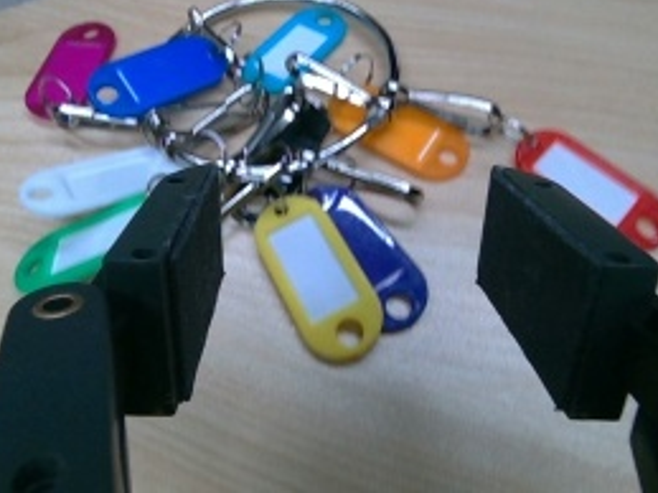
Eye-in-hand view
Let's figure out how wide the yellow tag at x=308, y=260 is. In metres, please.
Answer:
0.021
